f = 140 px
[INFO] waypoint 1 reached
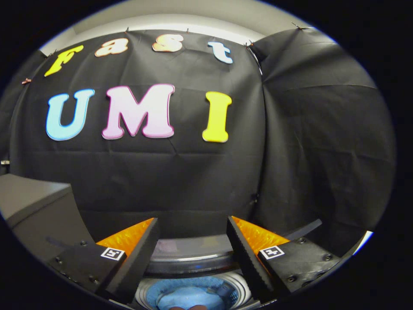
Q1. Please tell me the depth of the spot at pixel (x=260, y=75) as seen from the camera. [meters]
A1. 0.657

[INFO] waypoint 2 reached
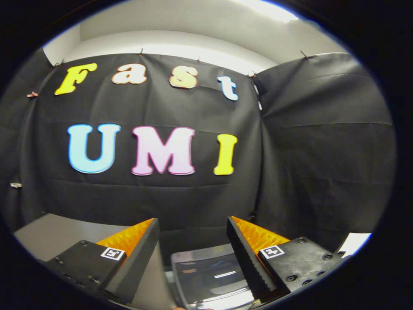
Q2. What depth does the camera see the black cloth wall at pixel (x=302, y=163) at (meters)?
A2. 0.664

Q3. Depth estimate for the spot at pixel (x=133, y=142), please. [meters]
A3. 0.579

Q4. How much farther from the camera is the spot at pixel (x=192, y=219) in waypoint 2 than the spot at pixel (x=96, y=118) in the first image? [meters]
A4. 0.248

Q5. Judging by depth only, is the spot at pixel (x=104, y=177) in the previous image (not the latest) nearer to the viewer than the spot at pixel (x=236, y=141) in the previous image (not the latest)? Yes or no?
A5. Yes.

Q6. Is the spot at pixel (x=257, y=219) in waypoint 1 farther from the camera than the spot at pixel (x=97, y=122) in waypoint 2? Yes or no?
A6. Yes.

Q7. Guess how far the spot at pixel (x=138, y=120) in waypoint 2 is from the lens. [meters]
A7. 0.595

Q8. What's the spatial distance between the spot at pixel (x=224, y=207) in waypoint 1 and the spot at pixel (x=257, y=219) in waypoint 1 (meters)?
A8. 0.257

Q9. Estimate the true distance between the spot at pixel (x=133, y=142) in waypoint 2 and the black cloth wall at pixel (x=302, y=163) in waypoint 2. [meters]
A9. 0.923

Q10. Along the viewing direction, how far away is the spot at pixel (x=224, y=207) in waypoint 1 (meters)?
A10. 0.598

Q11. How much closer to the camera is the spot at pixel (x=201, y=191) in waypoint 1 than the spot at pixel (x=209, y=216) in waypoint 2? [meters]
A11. 0.136

